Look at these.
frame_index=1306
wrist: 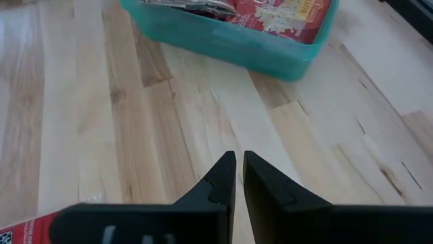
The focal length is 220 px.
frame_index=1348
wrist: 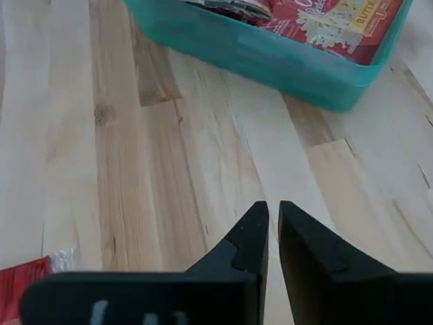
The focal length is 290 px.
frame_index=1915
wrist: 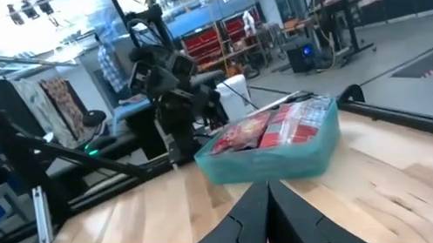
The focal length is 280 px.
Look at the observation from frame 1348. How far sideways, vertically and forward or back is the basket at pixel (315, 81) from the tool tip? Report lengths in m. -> 0.047 m right / 0.035 m up / 0.159 m forward
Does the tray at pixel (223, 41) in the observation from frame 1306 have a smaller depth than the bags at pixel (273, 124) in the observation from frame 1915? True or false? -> True
